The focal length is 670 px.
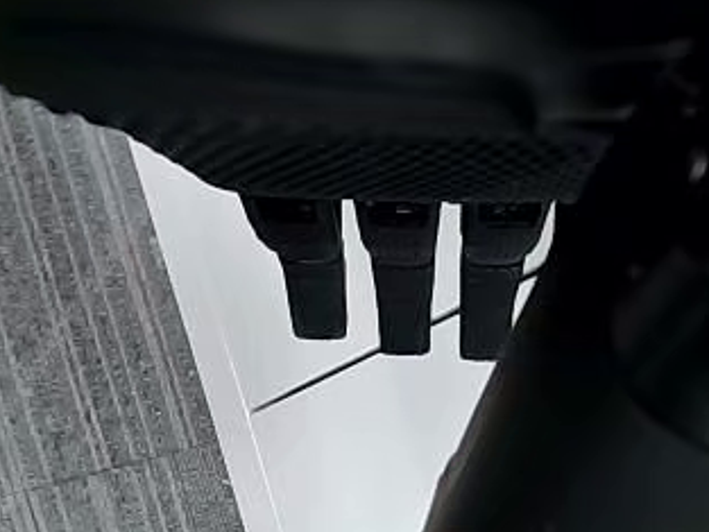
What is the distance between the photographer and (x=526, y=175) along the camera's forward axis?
0.08 meters

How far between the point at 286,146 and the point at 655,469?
48 millimetres

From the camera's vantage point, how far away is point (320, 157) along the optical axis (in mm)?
76

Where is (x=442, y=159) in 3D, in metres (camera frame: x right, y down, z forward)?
(0.010, -0.011, 0.075)

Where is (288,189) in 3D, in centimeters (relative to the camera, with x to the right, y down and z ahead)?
(-0.7, -0.9, 8.6)

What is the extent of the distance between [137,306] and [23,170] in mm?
143

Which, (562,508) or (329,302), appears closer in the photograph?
(562,508)

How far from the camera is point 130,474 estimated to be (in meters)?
0.60

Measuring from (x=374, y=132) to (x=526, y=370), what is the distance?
0.03 m

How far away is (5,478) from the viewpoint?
1.832 ft

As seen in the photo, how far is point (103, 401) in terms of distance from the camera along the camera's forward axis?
1.998 feet

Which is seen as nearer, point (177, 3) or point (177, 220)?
point (177, 3)

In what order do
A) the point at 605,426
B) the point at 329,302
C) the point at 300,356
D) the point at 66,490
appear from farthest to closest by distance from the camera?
the point at 66,490 > the point at 300,356 > the point at 329,302 > the point at 605,426

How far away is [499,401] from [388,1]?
2.9cm

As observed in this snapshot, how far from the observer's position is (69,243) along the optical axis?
646 mm

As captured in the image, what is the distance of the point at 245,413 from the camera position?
1.816 ft

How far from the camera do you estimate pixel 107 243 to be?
0.66 m

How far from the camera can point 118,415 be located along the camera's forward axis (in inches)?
24.03

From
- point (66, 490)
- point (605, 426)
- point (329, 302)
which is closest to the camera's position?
point (605, 426)

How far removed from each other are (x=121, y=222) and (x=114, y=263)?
0.04 m

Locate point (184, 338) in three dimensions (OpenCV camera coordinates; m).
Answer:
(-0.157, 0.070, 0.658)

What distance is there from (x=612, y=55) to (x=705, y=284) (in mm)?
20

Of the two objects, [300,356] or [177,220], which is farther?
[177,220]
